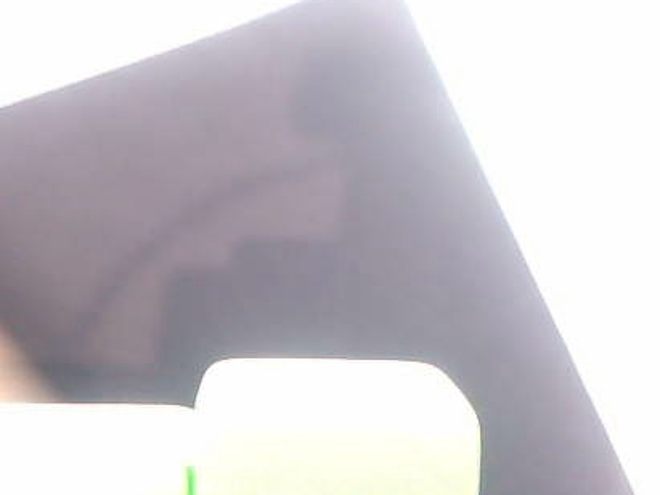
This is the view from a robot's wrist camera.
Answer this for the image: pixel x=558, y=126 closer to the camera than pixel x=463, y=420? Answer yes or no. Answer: No.
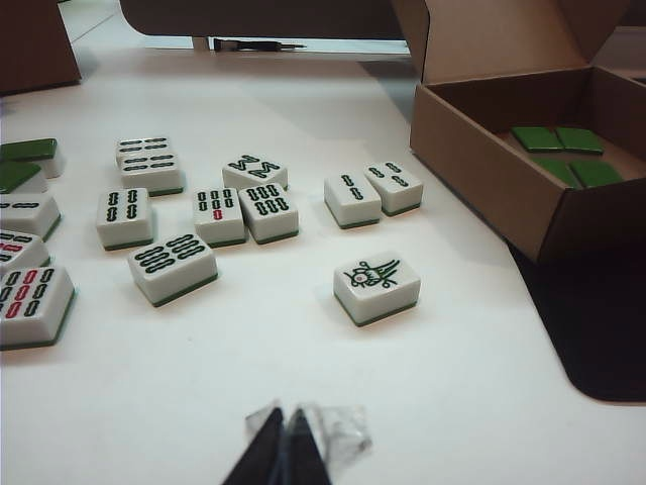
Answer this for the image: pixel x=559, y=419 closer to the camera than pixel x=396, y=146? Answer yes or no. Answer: Yes.
